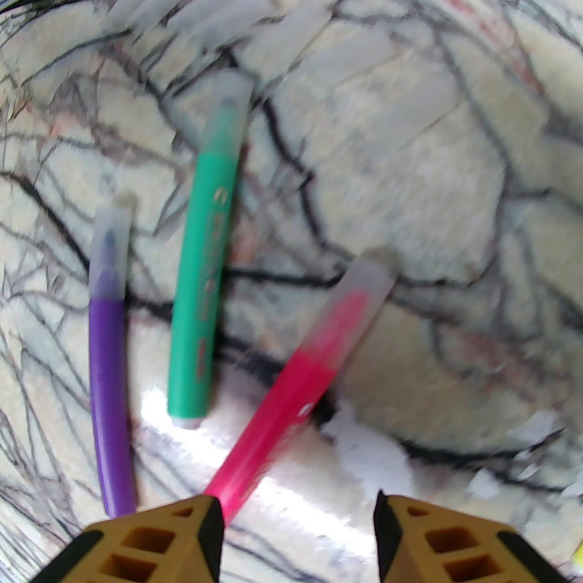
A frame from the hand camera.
Q: If the photo were cut along a vertical line running between the purple pen at pixel column 111, row 225 and the green pen at pixel column 208, row 215, which piece would hold the green pen at pixel column 208, row 215, the left or right one?
A: right
Q: After rotating the picture a whole turn, is the pink pen at pixel column 362, row 290 on the right or left of the purple pen at pixel column 111, row 225?
A: right
Q: Slicing the image top to bottom at a point between the green pen at pixel column 208, row 215 and the pink pen at pixel column 362, row 290, would the green pen at pixel column 208, row 215 be in the right or left half?
A: left
